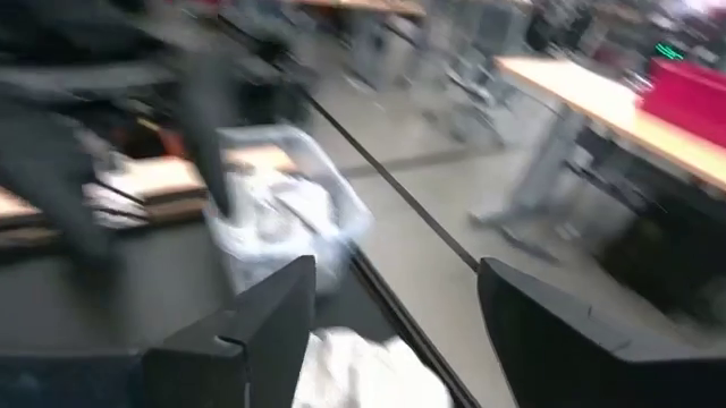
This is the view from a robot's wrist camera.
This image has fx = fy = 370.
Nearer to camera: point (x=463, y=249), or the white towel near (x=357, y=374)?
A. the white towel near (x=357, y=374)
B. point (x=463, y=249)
A

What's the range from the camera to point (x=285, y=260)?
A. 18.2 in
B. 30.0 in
A

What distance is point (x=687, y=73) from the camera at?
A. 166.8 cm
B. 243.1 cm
A

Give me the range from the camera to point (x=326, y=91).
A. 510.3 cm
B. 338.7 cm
B

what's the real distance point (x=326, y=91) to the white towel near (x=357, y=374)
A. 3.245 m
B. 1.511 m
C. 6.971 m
A

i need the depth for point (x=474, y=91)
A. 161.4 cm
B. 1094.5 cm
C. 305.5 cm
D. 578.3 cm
C

